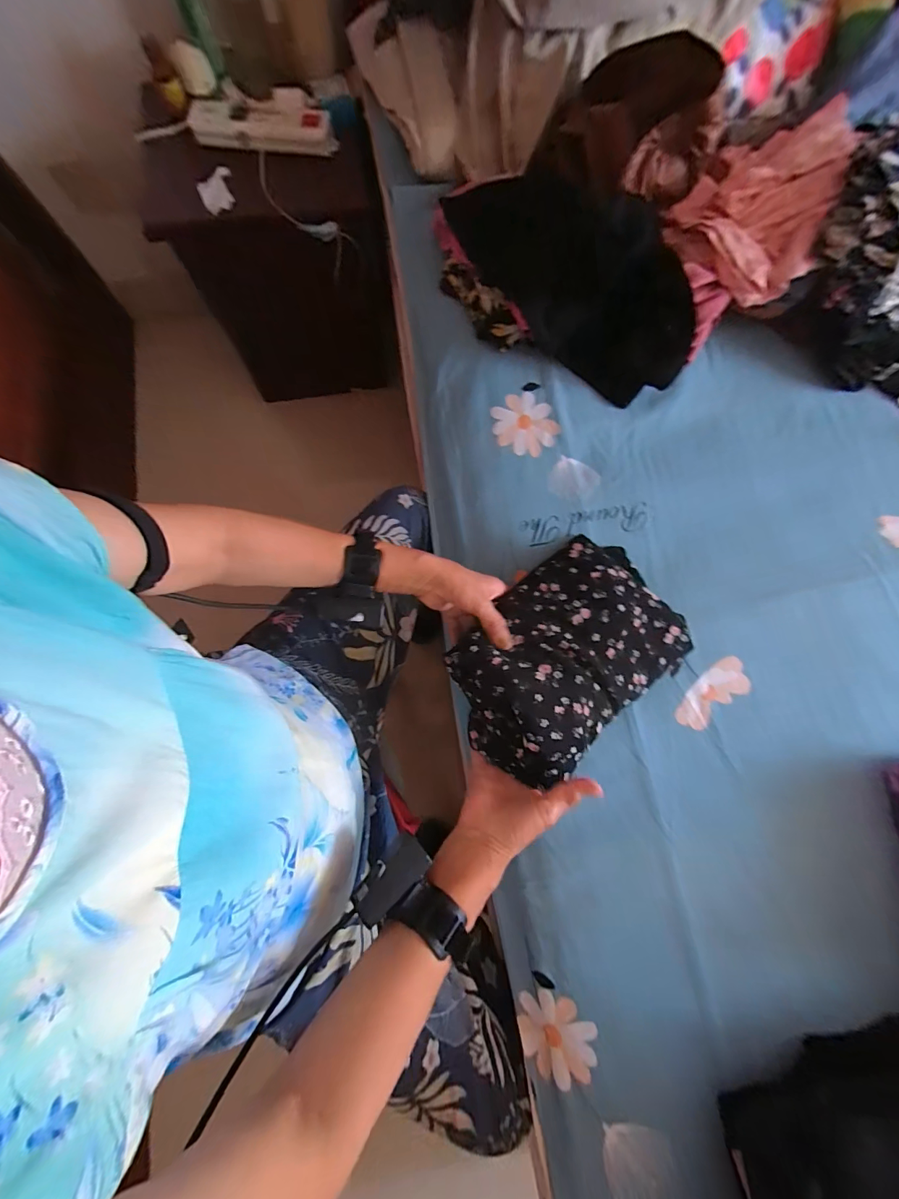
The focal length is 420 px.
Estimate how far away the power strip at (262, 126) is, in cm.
75.8
